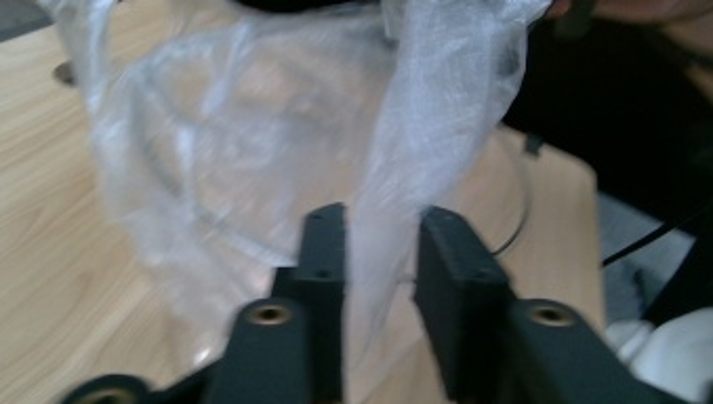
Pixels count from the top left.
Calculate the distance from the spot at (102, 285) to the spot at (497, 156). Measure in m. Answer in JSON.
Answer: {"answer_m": 0.418}
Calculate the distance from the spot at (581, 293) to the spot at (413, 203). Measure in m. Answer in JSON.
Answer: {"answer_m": 0.346}
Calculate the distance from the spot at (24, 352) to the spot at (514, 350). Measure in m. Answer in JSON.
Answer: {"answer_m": 0.272}
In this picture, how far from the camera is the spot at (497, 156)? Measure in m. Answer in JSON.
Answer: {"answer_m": 0.527}
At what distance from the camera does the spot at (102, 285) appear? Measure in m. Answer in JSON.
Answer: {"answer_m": 0.279}
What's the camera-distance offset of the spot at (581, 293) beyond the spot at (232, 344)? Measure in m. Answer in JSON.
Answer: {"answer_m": 0.342}
